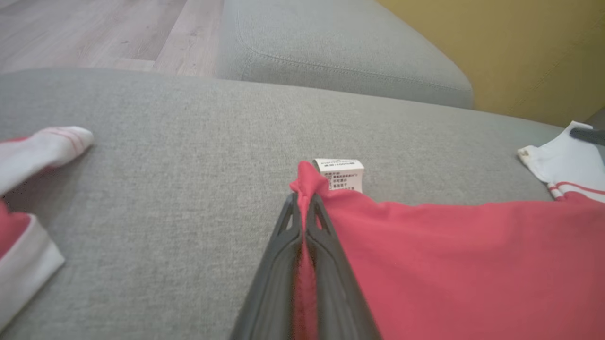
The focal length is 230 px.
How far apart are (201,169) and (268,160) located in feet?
0.136

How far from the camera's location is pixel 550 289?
0.123m

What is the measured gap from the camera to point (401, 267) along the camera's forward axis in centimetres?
11.5

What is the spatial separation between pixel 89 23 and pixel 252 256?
1474mm

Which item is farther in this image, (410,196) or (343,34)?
(343,34)

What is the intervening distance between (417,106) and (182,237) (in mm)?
282

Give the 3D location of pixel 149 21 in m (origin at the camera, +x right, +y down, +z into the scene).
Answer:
(-0.767, -0.800, 1.115)

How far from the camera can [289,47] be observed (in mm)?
383

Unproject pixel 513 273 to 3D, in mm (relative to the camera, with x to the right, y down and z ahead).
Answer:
(121, 53, 127)

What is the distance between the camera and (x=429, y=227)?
0.453ft

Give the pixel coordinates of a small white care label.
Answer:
(341,174)

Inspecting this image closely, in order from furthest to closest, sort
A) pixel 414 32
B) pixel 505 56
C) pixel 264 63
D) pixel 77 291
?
pixel 414 32
pixel 505 56
pixel 264 63
pixel 77 291

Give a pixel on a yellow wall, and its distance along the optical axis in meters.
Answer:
(519, 47), 0.473 meters

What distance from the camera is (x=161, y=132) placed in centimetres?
15.3

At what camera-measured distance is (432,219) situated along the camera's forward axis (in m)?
0.141

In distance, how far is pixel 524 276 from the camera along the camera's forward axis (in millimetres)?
126

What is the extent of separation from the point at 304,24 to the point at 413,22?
0.552 metres

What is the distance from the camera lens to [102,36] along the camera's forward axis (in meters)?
0.929

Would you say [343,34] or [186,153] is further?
[343,34]
